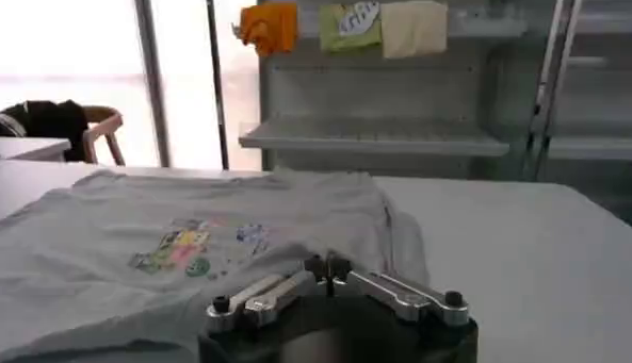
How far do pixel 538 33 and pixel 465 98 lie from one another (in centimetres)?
47.1

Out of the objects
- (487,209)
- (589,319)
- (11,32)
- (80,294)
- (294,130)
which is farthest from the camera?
(11,32)

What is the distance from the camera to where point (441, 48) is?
3.489ft

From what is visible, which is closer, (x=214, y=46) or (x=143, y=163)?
(x=214, y=46)

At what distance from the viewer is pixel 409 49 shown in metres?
1.07

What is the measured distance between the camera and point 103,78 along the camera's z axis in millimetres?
1979

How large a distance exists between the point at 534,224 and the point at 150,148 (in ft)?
6.69

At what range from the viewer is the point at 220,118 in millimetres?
1149

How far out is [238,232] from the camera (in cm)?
46.3

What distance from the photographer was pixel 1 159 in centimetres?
81.3

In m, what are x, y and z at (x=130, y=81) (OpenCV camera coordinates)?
(-1.023, -0.551, 1.953)

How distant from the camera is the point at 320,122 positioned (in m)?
1.44

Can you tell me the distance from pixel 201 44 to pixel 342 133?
974mm

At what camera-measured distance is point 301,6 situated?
4.787 ft

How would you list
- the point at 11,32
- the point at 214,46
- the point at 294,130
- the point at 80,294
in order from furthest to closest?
the point at 11,32, the point at 294,130, the point at 214,46, the point at 80,294

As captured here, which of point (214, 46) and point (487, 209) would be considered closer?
point (487, 209)

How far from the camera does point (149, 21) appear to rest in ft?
5.92

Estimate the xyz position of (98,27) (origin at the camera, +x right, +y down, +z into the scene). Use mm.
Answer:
(-1156, -820, 1885)

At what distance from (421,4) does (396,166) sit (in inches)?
26.89

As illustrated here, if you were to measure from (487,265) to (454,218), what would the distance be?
11.9cm

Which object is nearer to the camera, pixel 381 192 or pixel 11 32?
pixel 381 192

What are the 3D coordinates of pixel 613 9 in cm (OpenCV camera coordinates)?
(106.2, -61.5, 126.2)

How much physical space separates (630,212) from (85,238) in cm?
187.3
